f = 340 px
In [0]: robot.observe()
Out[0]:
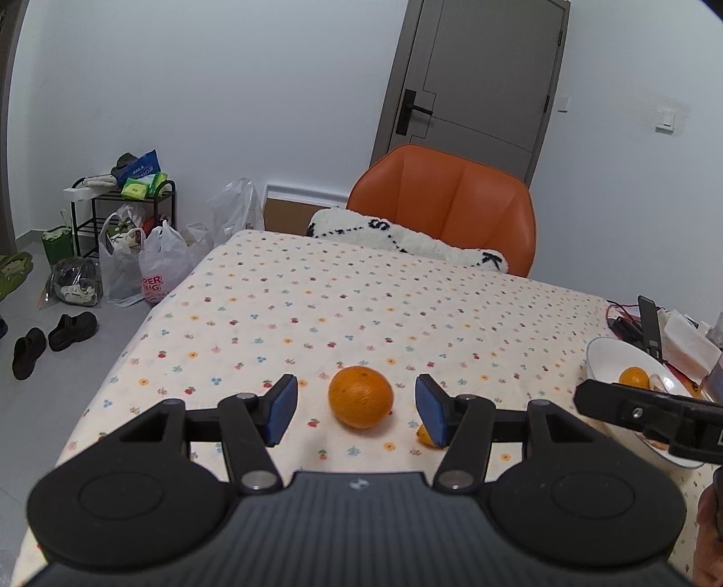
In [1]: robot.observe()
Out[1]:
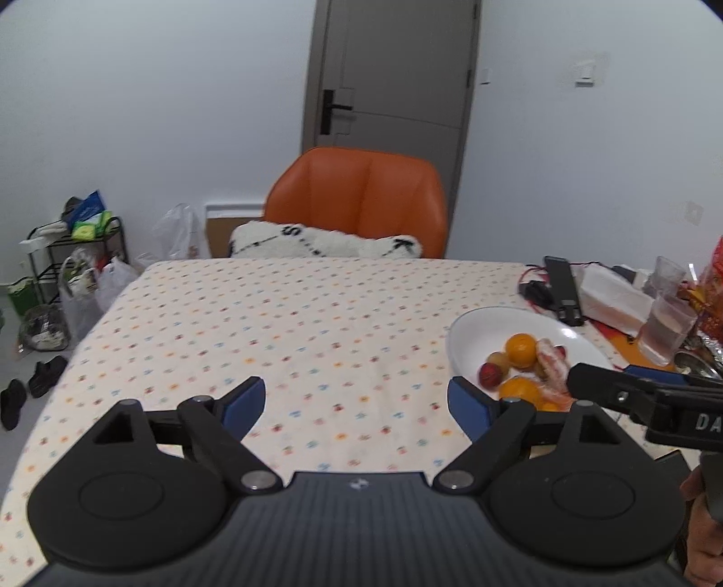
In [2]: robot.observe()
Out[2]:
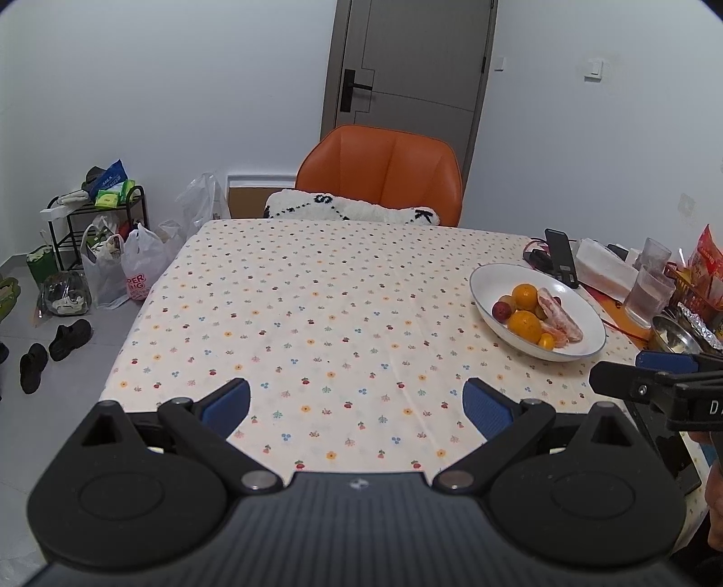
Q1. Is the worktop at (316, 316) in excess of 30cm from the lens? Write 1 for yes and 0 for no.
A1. 1

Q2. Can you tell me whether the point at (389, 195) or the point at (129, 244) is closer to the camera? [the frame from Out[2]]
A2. point at (389, 195)

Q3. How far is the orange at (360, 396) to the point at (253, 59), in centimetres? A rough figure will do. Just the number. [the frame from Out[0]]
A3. 168

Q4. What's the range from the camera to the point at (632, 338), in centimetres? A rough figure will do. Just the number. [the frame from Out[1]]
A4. 42

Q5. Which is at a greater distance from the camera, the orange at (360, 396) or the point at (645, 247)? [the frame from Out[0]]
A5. point at (645, 247)

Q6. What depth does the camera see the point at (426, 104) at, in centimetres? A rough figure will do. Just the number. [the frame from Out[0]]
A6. 140

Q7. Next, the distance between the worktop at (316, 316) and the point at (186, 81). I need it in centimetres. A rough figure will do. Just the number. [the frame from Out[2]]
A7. 167

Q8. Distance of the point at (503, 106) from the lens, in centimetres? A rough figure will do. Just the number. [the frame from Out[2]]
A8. 141

